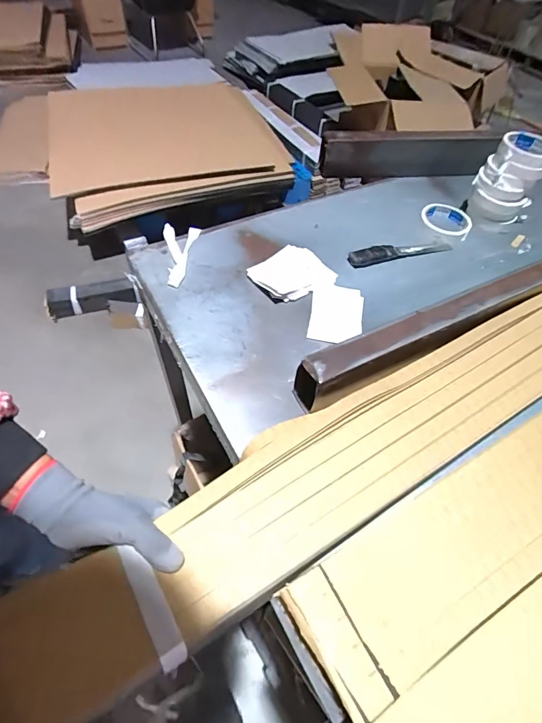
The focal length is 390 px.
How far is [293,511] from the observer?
366 millimetres

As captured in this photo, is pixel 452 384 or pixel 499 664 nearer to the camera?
pixel 499 664

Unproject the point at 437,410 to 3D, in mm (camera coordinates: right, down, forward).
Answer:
(189, 56, 443)

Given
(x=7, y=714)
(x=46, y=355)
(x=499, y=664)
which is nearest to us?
(x=7, y=714)

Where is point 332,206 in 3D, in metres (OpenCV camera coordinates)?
(0.123, -0.308, 0.775)

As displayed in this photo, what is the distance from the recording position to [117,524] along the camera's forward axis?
0.338 meters

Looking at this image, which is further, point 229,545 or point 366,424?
point 366,424

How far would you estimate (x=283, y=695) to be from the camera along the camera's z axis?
0.849 metres

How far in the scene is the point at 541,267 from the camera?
0.572 m

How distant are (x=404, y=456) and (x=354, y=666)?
18.6 cm

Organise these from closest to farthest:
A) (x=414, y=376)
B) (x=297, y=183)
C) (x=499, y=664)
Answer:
(x=499, y=664) → (x=414, y=376) → (x=297, y=183)

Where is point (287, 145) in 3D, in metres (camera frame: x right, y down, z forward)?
(0.100, -1.322, 2.390)

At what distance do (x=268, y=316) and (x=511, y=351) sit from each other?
328 millimetres

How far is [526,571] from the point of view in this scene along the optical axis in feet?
1.105

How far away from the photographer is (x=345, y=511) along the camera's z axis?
36.6 cm

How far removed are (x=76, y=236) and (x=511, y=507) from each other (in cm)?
203.9

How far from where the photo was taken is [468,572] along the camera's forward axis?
33.9 cm

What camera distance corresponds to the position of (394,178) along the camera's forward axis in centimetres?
87.0

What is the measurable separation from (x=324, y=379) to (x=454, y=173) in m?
0.699

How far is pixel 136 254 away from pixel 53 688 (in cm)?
56.0

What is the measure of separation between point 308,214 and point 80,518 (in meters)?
0.634

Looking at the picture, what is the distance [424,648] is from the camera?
0.999ft
